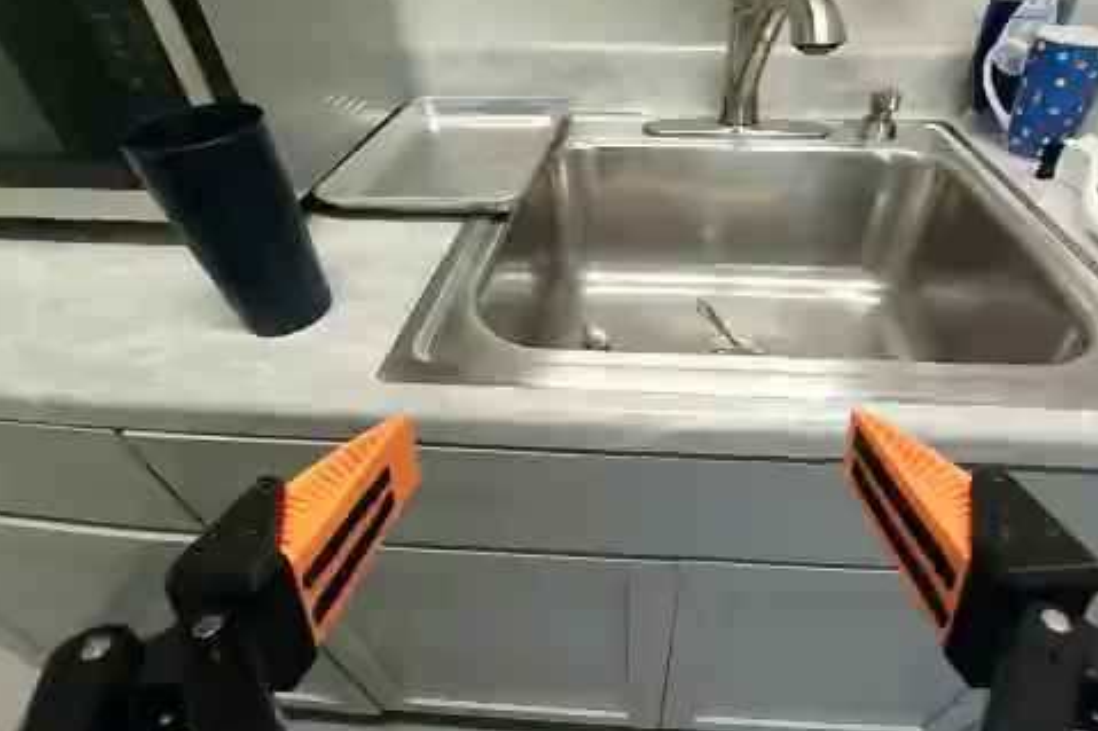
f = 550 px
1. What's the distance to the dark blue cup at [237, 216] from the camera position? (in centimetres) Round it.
It's roughly 39 cm from the lens.
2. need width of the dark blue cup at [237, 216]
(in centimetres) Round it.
My estimate is 9 cm.
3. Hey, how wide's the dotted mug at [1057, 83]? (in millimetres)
Somewhere near 85 mm.
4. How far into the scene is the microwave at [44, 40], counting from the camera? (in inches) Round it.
Somewhere near 17 in.
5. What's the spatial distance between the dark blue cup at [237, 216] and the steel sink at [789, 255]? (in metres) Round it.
Roughly 0.68 m.
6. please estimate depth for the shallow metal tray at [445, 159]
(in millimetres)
It's 722 mm away.
